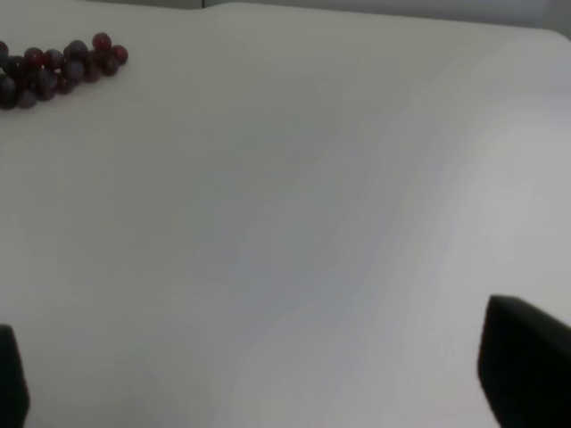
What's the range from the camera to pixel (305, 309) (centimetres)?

~39.4 cm.

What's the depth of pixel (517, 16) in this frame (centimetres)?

~62.8 cm.

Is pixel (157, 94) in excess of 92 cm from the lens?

No.

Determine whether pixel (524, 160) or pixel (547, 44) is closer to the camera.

Pixel (524, 160).

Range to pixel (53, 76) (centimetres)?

~48.5 cm.

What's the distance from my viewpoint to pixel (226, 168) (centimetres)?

~46.7 cm.

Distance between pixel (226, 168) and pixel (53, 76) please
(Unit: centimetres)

~17.5 cm.

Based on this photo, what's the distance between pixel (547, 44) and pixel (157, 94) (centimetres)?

~40.7 cm.

